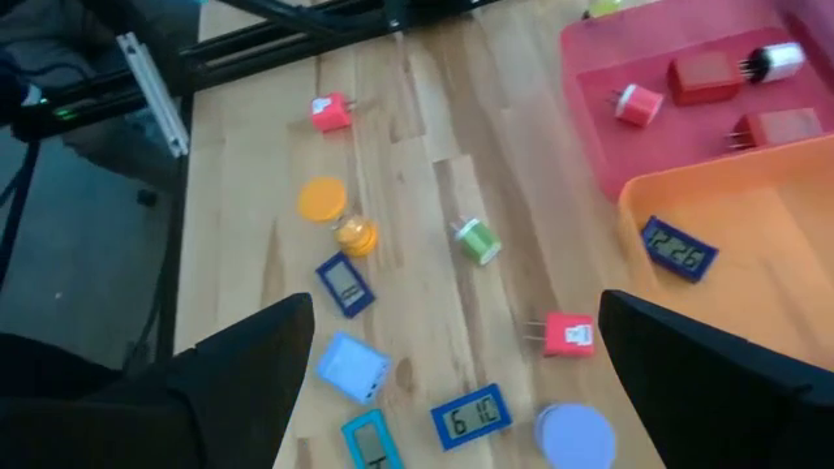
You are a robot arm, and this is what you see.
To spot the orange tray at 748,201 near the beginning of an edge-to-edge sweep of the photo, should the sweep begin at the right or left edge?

Right

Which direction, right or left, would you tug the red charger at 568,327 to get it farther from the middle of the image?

Right

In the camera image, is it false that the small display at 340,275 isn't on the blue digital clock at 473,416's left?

Yes

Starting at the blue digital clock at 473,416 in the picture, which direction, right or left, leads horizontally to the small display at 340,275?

Left

